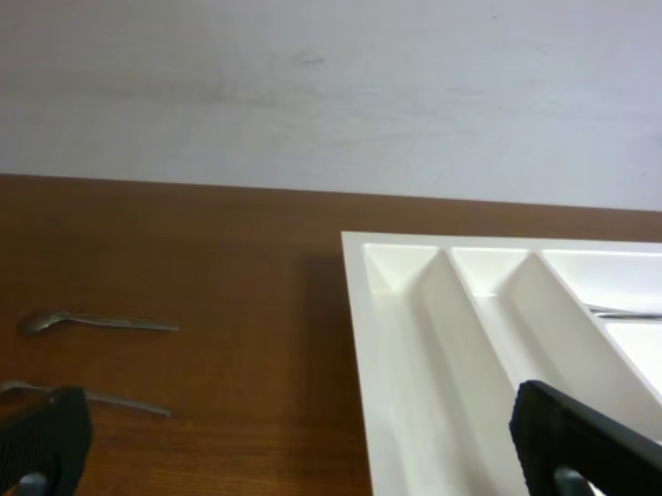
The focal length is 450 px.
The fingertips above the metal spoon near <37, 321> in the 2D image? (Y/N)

N

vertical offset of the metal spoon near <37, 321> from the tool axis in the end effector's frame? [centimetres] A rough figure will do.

Down 14 centimetres

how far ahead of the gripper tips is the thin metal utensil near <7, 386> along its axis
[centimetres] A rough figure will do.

About 16 centimetres

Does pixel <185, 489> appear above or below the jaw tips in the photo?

Below

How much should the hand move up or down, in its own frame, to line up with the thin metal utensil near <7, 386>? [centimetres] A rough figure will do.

Down 15 centimetres

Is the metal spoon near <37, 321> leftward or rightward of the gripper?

Left

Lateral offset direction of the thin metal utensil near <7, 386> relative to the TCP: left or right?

Left

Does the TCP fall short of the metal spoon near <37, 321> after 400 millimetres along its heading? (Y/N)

N

